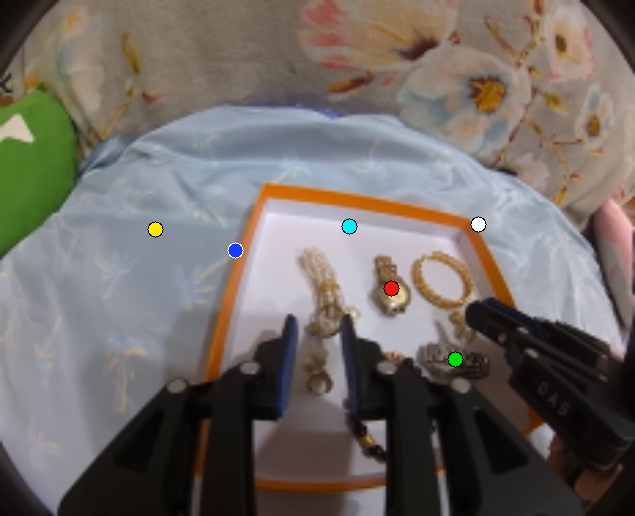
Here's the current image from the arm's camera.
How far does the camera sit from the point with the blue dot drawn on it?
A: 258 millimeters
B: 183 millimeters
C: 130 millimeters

B

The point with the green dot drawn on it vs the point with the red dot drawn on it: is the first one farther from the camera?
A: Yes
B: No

B

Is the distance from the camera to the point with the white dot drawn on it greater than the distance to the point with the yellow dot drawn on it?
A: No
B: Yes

B

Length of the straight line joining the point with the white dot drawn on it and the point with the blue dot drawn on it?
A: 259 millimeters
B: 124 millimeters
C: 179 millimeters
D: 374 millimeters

A

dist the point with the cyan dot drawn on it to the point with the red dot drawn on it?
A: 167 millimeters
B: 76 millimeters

B

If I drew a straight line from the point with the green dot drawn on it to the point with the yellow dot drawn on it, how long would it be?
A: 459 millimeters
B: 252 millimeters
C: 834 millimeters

B

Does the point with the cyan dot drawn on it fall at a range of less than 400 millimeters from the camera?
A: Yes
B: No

A

